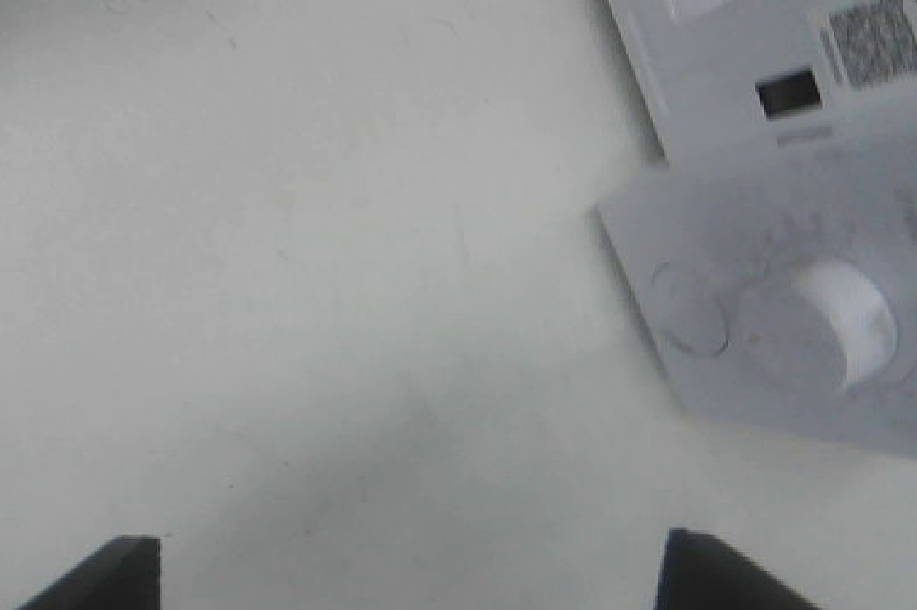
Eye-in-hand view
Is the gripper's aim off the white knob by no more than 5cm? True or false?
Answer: false
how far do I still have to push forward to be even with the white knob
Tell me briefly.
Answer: Around 10cm to go.
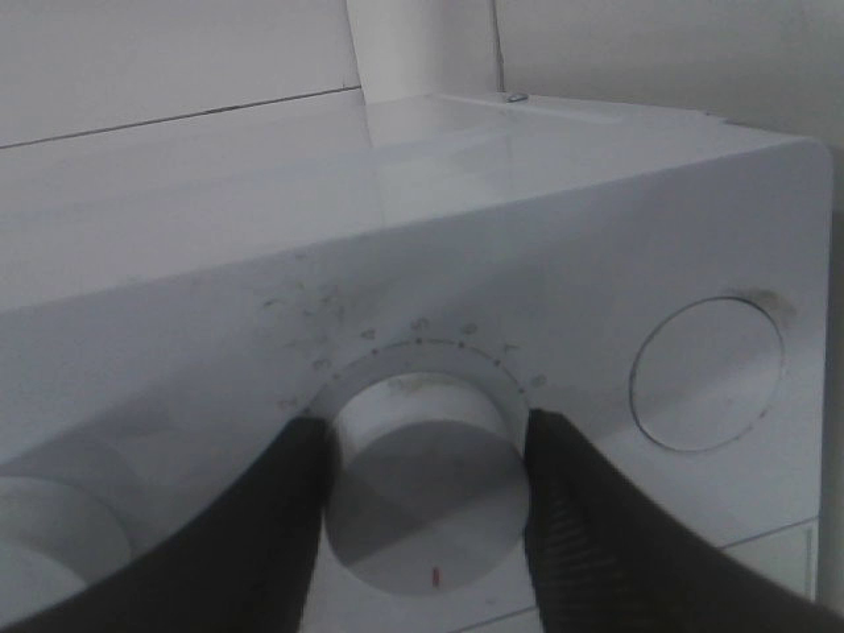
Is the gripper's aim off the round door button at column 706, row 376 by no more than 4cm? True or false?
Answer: false
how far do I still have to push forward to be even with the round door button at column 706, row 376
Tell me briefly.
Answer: Around 2cm to go.
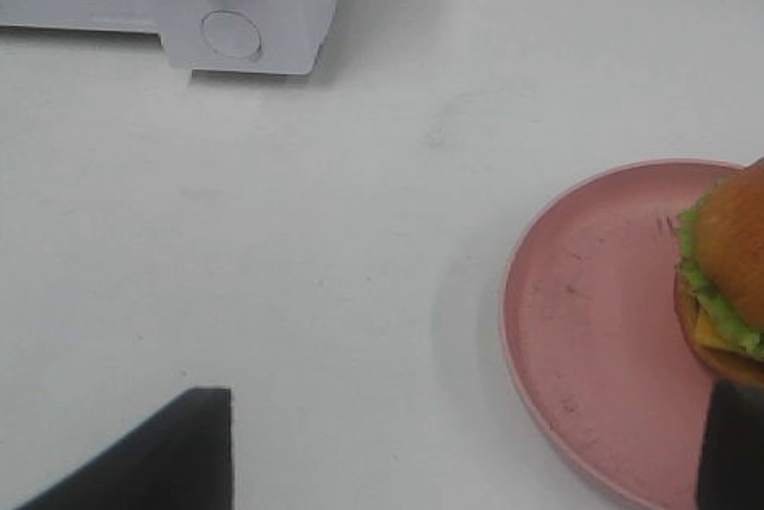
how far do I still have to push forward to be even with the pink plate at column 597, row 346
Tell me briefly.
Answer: Around 25cm to go.
